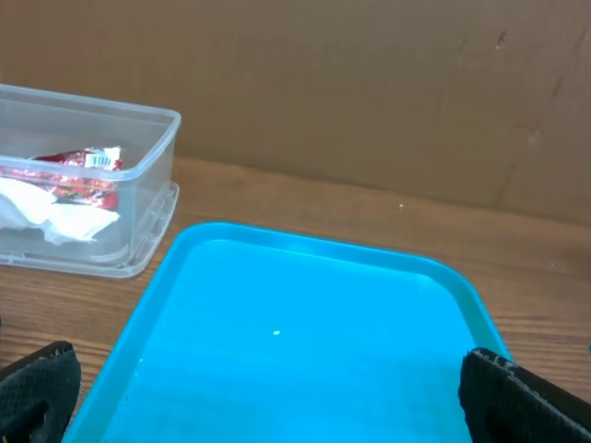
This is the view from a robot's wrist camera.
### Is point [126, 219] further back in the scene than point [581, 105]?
Nope.

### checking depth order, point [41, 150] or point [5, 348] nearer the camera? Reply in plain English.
Going with point [5, 348].

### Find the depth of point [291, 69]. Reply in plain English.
I'd say 54 cm.

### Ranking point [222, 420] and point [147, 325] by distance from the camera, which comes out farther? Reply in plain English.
Point [147, 325] is further.

